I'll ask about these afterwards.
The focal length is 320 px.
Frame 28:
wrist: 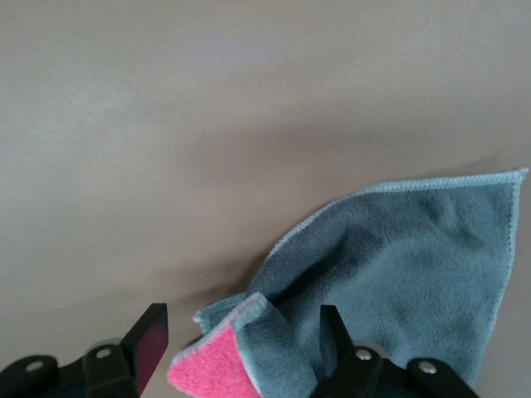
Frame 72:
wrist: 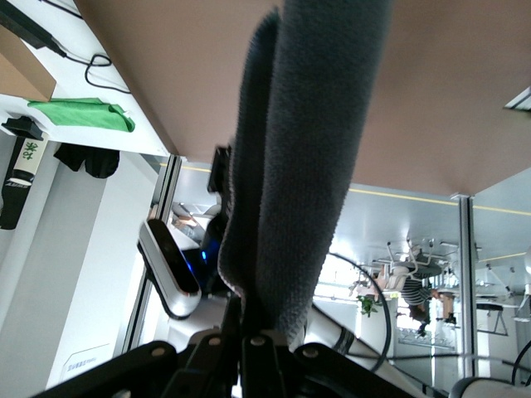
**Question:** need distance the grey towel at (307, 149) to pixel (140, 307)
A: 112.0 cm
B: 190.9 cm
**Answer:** A: 112.0 cm

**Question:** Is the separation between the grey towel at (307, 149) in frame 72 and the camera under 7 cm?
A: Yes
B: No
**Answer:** B: No

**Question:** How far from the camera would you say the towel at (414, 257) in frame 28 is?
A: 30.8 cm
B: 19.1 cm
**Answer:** B: 19.1 cm

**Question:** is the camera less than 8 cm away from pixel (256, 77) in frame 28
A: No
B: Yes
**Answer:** A: No

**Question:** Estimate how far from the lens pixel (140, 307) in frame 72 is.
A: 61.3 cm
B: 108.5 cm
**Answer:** B: 108.5 cm

